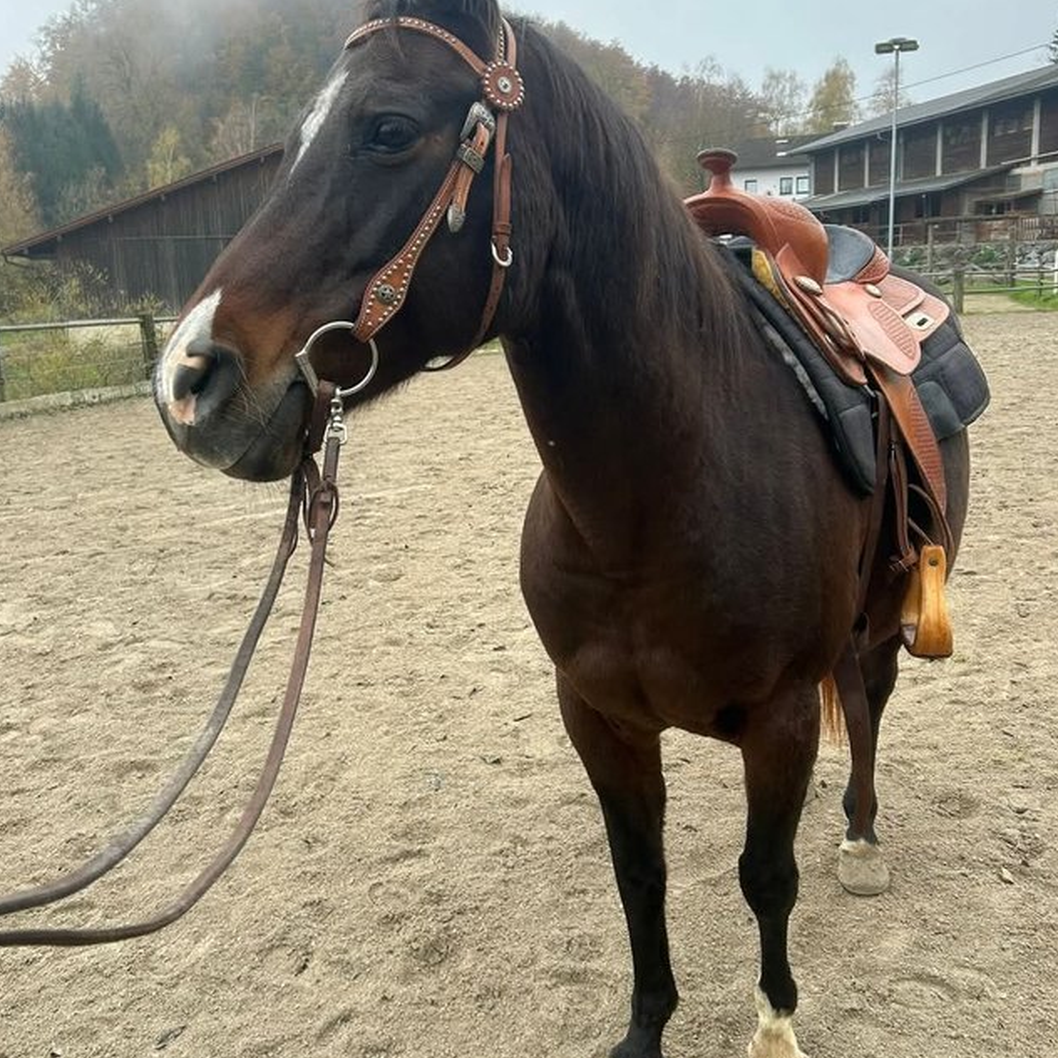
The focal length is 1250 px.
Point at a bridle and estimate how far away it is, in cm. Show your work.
Location: (302, 513)
Endpoints: (84, 938), (511, 30)
Size in the image = sqrt((511 - 84)^2 + (938 - 30)^2) = 1003 px
Real size: about 117.5 cm
Distance from the camera = focal length * real size / size in the image = 1250 * 117.5 / 1003 = 146.4 cm
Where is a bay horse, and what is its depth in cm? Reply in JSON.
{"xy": [615, 424], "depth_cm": 165.5}
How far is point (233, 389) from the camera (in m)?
1.383
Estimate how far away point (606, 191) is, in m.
1.609
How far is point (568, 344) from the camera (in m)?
1.615
